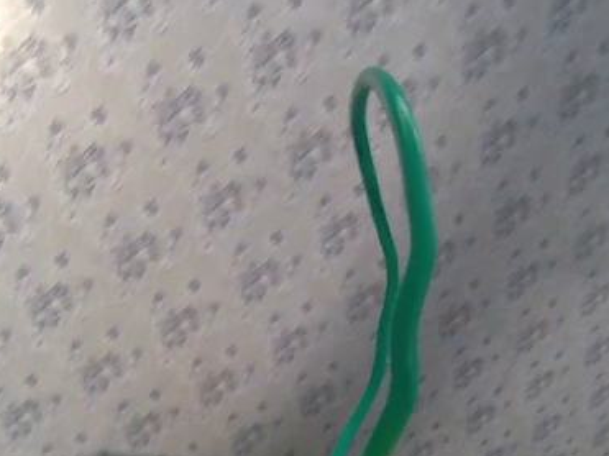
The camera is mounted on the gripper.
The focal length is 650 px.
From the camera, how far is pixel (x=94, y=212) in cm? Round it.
The camera sees pixel (x=94, y=212) at a depth of 54 centimeters.
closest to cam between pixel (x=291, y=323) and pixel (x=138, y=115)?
The nearer to the camera, of pixel (x=291, y=323) and pixel (x=138, y=115), is pixel (x=138, y=115).
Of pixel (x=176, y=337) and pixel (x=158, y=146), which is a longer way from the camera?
Of pixel (x=176, y=337) and pixel (x=158, y=146), the one farther from the camera is pixel (x=176, y=337).
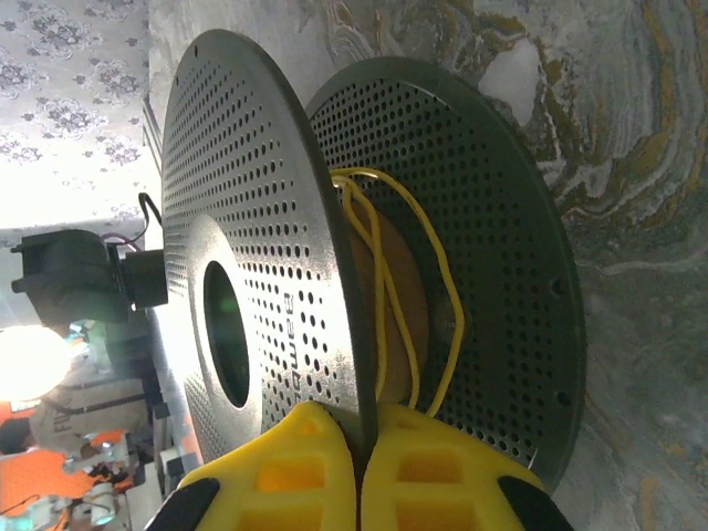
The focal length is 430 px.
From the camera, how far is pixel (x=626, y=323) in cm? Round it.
The camera sees pixel (x=626, y=323) at a depth of 10 centimeters.
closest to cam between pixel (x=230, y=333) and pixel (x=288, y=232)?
The nearer to the camera, of pixel (x=230, y=333) and pixel (x=288, y=232), is pixel (x=288, y=232).
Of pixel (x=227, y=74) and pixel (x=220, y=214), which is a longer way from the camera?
Of pixel (x=227, y=74) and pixel (x=220, y=214), the one farther from the camera is pixel (x=220, y=214).
